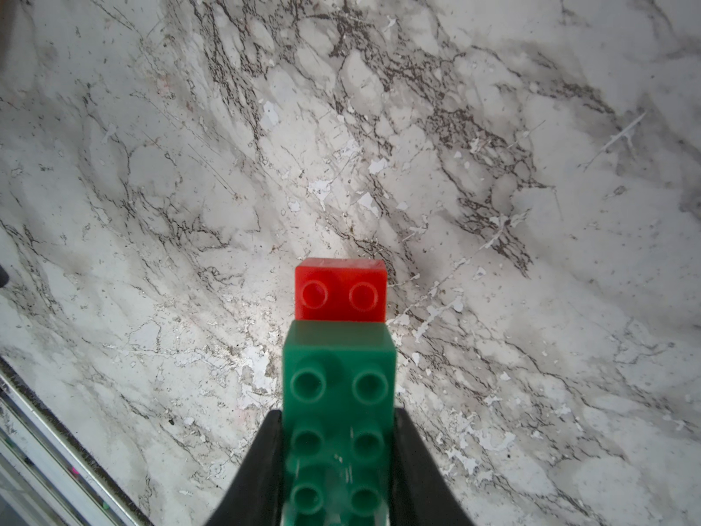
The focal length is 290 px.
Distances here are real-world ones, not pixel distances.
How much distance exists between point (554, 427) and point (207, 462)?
0.278 metres

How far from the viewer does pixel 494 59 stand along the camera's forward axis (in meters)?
0.194

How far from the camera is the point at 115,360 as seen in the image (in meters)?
0.233

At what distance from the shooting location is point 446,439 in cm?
23.5

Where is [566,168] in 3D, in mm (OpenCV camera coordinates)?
(140, -58, 204)

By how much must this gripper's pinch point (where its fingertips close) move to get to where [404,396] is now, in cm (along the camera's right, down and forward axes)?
(4.7, 4.5, 13.5)

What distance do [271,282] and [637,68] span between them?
10.56 inches

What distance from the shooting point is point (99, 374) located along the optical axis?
0.773ft

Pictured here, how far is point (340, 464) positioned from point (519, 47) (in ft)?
0.777

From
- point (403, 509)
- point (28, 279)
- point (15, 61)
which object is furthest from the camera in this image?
point (28, 279)

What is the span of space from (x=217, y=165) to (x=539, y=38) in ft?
0.735

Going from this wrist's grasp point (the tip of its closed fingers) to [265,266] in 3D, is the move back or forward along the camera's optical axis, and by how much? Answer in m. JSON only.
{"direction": "forward", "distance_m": 0.122}

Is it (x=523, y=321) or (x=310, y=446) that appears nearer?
(x=310, y=446)

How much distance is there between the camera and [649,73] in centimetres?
19.5

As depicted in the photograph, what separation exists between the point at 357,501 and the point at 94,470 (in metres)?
0.312

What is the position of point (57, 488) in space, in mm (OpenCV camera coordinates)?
(-270, 193, 251)

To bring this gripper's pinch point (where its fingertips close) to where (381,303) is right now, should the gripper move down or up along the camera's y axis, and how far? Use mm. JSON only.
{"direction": "up", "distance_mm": 38}

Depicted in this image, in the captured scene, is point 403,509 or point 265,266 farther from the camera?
point 265,266

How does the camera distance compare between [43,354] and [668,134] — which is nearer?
[668,134]

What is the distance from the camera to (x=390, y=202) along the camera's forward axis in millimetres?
209

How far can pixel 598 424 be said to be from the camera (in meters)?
0.230

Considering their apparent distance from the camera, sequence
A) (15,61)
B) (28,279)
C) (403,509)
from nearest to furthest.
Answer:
(403,509) → (15,61) → (28,279)

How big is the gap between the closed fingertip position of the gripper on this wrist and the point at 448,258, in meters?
0.150

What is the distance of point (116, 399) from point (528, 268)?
34.1 cm

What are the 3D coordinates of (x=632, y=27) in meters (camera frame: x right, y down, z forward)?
(0.170, -0.133, 0.191)

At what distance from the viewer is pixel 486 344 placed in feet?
0.731

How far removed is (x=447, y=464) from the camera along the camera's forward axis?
239 millimetres
